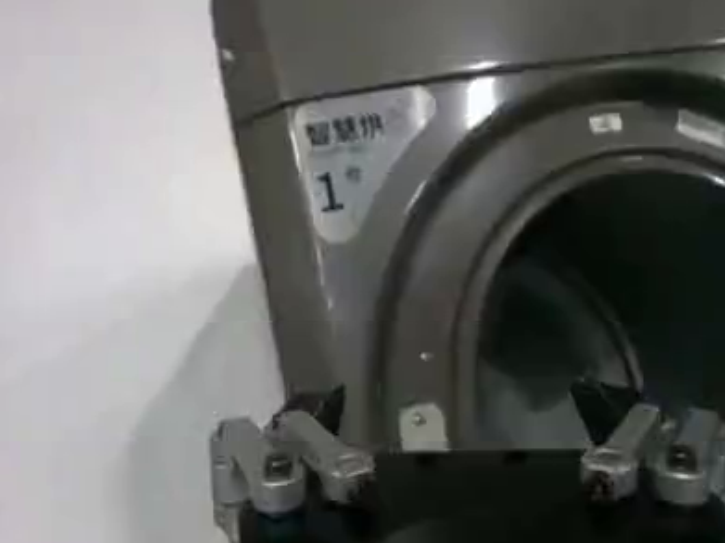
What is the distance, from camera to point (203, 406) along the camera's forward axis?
1163 millimetres

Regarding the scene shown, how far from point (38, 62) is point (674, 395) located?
1.342 metres

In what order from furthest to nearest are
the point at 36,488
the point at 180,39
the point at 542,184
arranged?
the point at 180,39 > the point at 36,488 > the point at 542,184

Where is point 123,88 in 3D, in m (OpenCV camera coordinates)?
(-0.494, -0.385, 1.335)

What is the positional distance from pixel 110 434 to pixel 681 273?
0.972 metres

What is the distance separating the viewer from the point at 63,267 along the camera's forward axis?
120.6 centimetres

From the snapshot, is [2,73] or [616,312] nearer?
[616,312]

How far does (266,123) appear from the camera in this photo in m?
0.527

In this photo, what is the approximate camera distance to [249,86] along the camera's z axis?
1.769 feet

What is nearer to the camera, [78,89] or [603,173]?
[603,173]

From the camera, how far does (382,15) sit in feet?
1.800

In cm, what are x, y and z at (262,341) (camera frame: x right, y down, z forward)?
(-18.7, 13.5, 121.3)

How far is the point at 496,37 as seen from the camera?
556mm

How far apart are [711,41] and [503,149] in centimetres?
28.4

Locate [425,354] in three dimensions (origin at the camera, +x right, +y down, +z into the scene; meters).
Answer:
(0.050, 0.065, 0.476)

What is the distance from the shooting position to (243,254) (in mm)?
1262

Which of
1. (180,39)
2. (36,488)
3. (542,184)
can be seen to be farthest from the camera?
(180,39)

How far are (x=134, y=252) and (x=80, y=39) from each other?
497 mm

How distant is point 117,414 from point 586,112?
96.0 centimetres

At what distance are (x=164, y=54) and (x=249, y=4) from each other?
918 millimetres

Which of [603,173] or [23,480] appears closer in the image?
[603,173]

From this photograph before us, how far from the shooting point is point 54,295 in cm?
118.9

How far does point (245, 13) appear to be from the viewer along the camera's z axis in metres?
0.550
